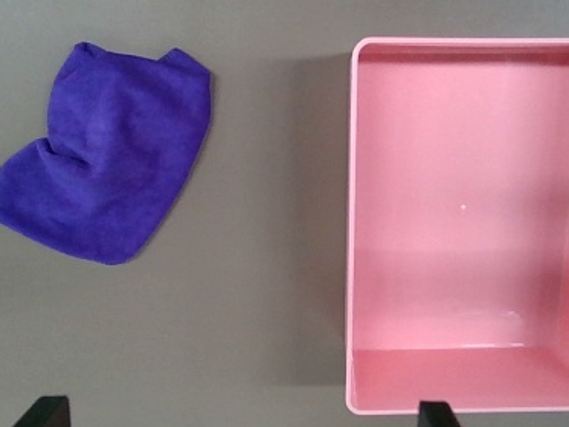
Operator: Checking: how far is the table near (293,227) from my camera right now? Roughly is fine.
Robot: about 580 millimeters
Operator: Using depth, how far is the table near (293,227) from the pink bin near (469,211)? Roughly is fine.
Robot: about 171 millimeters
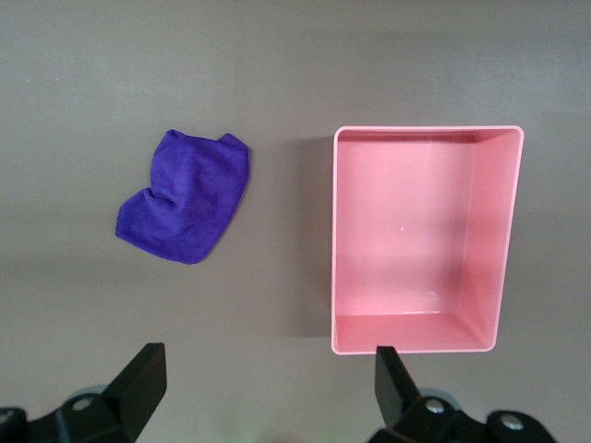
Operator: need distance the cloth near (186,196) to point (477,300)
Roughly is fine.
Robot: about 475 millimeters
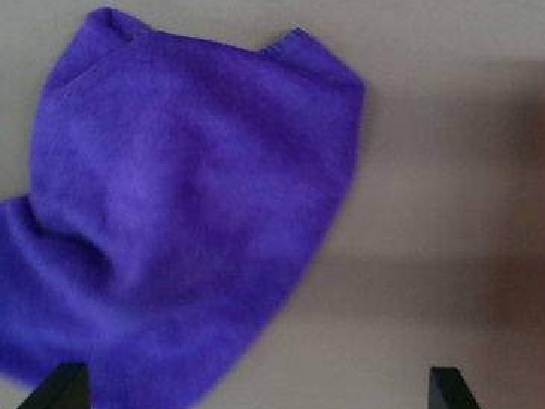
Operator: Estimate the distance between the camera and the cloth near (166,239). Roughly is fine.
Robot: about 261 millimeters
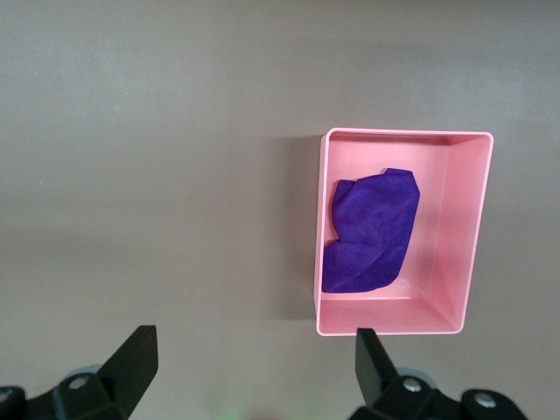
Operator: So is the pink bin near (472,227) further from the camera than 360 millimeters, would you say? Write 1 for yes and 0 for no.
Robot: 1
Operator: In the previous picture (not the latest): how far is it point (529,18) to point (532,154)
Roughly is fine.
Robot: about 63 millimeters
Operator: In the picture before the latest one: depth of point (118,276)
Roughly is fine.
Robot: about 266 millimeters
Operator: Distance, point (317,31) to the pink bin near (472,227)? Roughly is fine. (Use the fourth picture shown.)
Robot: about 390 millimeters
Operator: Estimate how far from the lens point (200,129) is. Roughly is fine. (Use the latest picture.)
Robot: about 550 millimeters
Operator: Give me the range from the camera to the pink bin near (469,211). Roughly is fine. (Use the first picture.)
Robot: about 571 millimeters
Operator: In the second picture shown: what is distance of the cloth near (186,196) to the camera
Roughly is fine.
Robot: about 531 millimeters
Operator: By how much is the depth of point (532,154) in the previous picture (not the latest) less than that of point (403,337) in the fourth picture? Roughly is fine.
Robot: 391 millimeters
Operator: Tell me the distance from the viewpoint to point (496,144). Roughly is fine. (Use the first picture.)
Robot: about 555 millimeters
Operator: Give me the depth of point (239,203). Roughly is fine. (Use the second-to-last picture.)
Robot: about 267 millimeters
